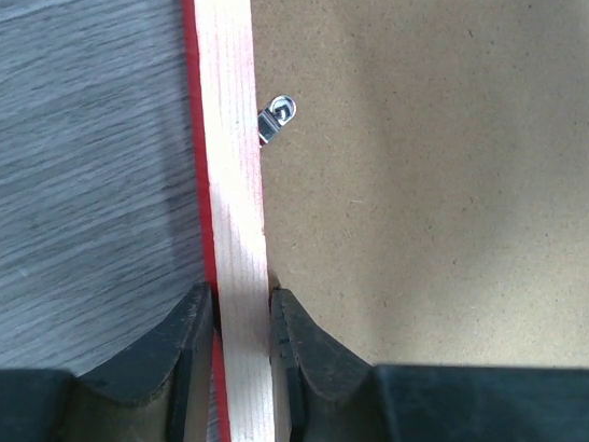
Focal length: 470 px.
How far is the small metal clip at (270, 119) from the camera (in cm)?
15.3
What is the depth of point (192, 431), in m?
0.104
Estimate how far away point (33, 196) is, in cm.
13.3
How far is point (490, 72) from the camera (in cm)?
16.1
